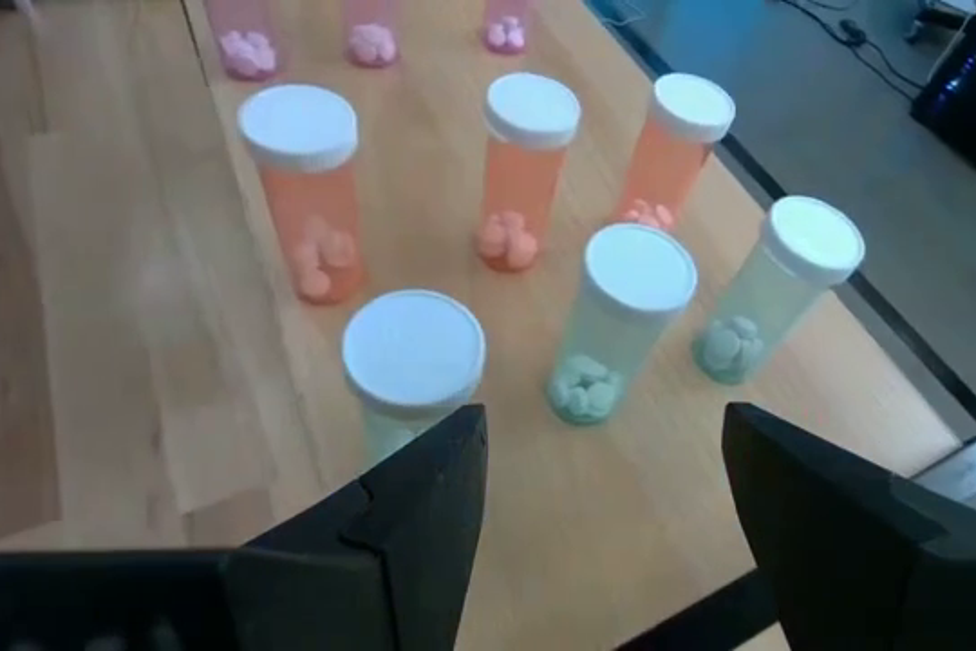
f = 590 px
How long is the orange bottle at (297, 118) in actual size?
6.2 cm

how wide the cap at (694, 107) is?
2.6 cm

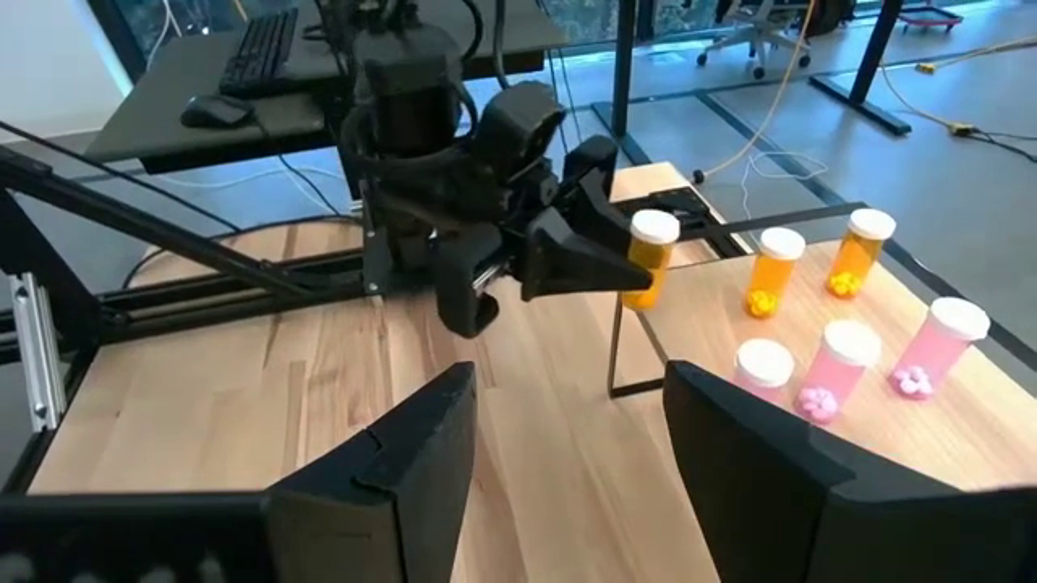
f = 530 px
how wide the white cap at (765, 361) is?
2.6 cm

